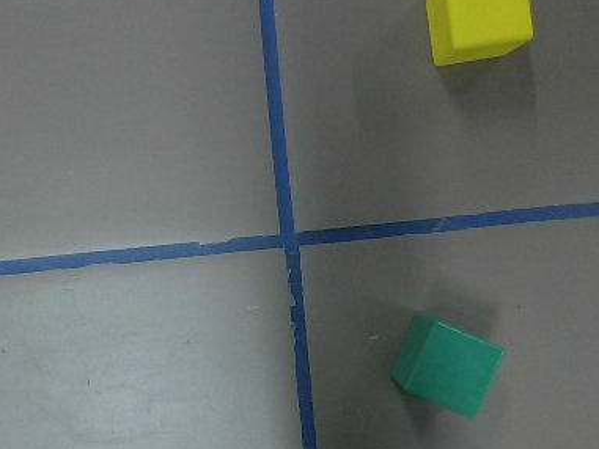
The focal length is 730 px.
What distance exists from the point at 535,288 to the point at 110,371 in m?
0.302

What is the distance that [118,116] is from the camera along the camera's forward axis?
0.496 meters

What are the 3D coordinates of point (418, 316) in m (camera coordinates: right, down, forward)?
(0.082, 0.064, 0.511)

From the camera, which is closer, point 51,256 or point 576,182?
point 51,256

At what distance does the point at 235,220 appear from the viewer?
50.4 cm

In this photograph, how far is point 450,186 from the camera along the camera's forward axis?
517 millimetres

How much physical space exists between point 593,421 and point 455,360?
0.448 ft

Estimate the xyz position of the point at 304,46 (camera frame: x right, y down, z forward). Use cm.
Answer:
(0.2, -12.0, 50.7)

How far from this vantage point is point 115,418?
19.56 inches

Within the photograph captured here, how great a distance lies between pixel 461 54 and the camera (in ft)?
1.596

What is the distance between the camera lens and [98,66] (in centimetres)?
49.5

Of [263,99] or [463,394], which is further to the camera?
[263,99]

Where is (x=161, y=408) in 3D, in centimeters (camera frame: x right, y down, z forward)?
(-9.7, 13.0, 49.9)

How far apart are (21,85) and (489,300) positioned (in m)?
0.355

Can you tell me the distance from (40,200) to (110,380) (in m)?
0.135

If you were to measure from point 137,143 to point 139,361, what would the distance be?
152mm

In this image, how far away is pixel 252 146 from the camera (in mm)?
505

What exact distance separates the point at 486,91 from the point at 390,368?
0.200 m

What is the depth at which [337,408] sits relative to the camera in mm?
511

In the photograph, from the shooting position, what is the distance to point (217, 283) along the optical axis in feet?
1.649

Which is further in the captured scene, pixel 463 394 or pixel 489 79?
pixel 489 79
